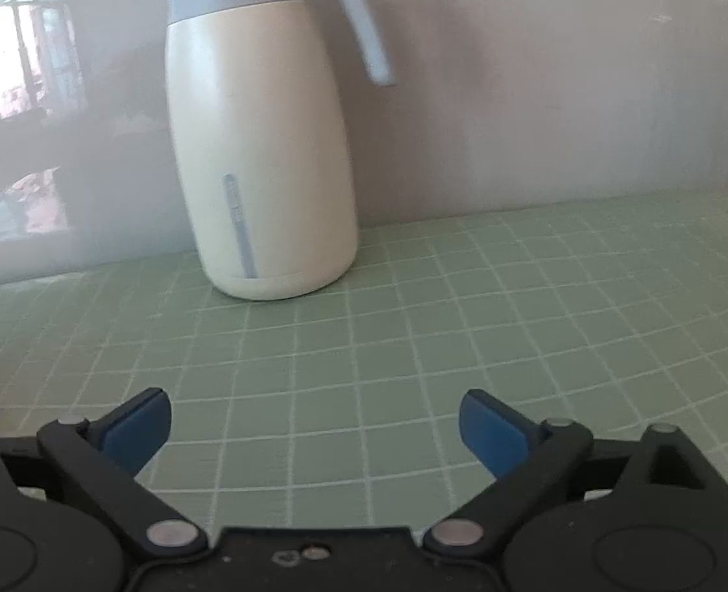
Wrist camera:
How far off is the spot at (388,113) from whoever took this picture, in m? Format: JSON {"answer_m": 0.419}
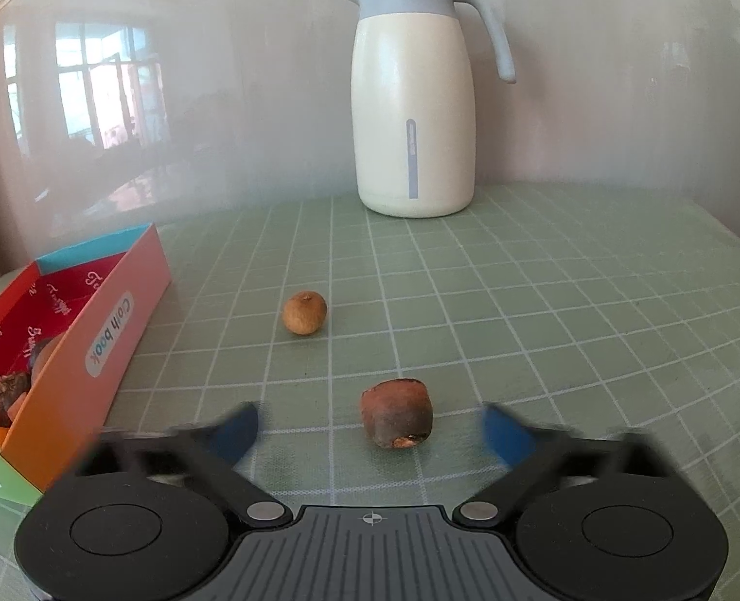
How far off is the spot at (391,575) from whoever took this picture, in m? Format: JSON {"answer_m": 0.043}
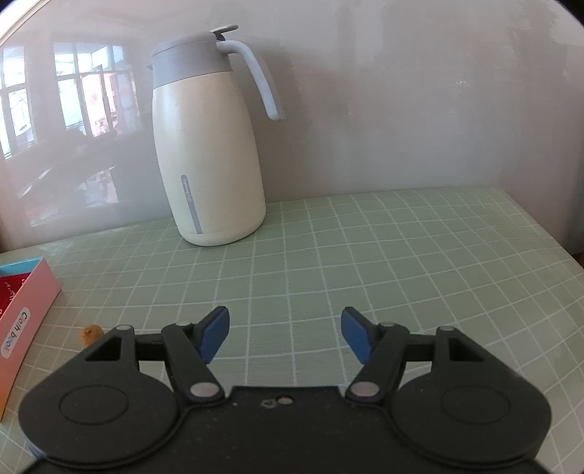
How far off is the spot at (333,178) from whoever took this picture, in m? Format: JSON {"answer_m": 0.433}
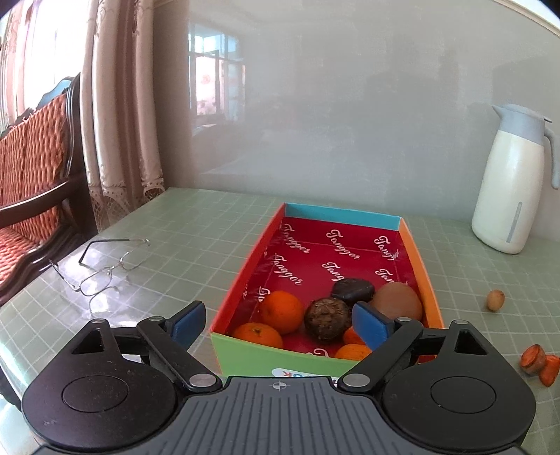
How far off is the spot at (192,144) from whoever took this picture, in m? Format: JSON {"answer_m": 0.596}
